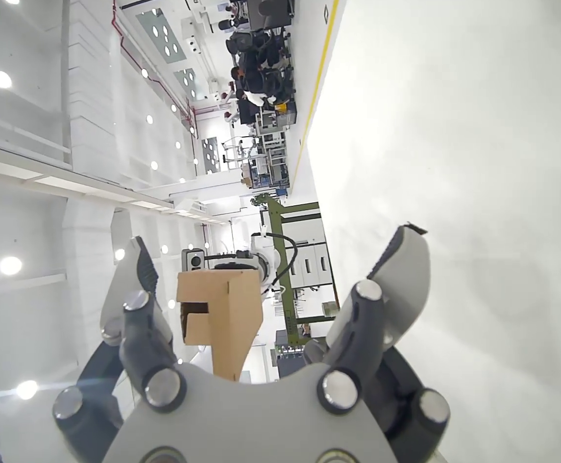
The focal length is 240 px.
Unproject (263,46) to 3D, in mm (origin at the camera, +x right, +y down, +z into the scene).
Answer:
(-229, -2387, 2882)

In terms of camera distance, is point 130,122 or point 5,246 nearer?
point 5,246

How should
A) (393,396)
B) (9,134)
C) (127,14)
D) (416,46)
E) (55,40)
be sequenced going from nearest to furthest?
(393,396) < (416,46) < (9,134) < (55,40) < (127,14)

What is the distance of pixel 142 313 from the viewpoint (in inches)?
2.98

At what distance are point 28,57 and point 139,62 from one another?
7.400 feet

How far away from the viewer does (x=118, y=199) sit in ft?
12.389

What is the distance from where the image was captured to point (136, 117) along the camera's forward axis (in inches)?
175.19

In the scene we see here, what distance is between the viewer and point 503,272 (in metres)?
0.164

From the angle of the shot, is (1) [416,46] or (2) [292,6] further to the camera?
(2) [292,6]

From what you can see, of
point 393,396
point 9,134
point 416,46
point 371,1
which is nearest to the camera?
point 393,396

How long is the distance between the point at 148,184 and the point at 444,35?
531.1 centimetres

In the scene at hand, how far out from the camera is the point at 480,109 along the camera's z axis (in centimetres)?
15.6

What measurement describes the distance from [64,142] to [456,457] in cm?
496.1

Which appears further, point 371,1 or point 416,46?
point 371,1

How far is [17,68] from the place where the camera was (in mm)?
2630

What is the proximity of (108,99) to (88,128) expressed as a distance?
77.5cm

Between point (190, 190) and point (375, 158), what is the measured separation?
16.966 ft

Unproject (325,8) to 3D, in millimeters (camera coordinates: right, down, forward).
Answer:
(361, -1790, 1778)

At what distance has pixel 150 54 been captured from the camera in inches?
191.67

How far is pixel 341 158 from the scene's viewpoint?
46.5cm

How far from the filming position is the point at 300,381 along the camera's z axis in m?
0.061

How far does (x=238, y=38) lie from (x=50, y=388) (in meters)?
5.256

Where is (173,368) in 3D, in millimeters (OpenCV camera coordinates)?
(-29, 37, 60)
